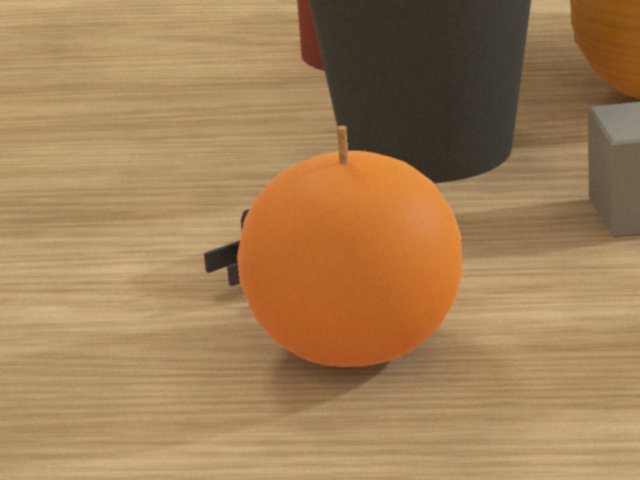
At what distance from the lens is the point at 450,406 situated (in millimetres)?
487

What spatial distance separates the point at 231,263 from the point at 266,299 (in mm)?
73

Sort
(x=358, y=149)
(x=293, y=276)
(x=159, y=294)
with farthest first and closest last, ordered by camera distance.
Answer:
(x=358, y=149) → (x=159, y=294) → (x=293, y=276)

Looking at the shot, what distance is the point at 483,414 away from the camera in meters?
0.482

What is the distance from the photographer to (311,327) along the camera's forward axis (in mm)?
485

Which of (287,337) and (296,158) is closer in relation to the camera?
(287,337)

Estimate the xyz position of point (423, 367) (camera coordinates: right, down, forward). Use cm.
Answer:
(2.8, 3.5, 50.7)

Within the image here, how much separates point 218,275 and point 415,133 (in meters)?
0.090

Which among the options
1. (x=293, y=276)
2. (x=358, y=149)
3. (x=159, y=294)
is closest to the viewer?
(x=293, y=276)

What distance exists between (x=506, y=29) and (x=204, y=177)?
0.387 feet

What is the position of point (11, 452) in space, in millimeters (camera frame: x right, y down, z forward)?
(-80, 55, 480)

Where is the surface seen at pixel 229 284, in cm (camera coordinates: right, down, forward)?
(-2.7, 1.3, 54.7)

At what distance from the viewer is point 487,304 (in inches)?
21.24

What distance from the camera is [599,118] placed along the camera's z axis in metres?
0.580

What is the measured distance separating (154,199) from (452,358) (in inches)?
6.16

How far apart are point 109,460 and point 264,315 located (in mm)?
57

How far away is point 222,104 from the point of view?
70.9 centimetres

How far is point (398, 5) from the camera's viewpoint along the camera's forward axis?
58.9 cm

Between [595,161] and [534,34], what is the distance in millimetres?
182

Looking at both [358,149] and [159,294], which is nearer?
[159,294]

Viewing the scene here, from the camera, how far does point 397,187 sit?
0.488 m

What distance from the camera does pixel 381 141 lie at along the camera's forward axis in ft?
2.035

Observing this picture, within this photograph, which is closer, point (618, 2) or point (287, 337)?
point (287, 337)
